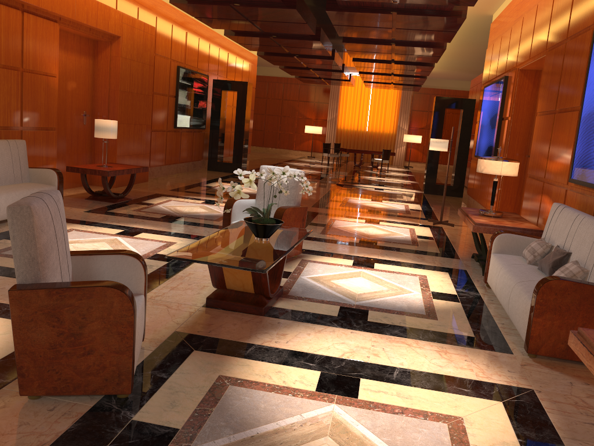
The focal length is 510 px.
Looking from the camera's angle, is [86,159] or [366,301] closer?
[366,301]

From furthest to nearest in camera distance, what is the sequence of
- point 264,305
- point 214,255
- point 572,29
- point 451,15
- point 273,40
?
point 273,40, point 451,15, point 572,29, point 264,305, point 214,255

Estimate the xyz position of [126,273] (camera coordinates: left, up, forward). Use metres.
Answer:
(1.02, -0.43, 3.07)

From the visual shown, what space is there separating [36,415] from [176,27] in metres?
10.7

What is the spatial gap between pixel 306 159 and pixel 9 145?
1720 cm

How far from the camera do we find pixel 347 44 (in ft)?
36.6

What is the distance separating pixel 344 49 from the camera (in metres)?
17.6

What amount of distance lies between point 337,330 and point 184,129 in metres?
10.0

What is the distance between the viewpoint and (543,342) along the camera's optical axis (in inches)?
137

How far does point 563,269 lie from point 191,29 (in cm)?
1101

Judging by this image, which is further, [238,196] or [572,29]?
[572,29]

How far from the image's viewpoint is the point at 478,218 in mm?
5750

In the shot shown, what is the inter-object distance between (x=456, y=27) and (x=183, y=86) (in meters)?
6.63

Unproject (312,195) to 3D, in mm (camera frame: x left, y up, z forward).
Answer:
(-341, 137, 10978)

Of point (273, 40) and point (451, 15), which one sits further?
point (273, 40)

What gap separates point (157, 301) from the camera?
400cm

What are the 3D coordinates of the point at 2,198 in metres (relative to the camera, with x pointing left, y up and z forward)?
(3.39, 0.05, 5.91)

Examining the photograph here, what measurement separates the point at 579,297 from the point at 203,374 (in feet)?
8.13

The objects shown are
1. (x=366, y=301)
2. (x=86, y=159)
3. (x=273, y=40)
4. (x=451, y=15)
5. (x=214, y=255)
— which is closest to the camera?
(x=214, y=255)

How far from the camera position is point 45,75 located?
24.9ft

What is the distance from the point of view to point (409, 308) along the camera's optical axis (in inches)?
171

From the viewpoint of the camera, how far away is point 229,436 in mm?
2371

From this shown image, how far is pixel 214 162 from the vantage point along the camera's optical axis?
14.3m
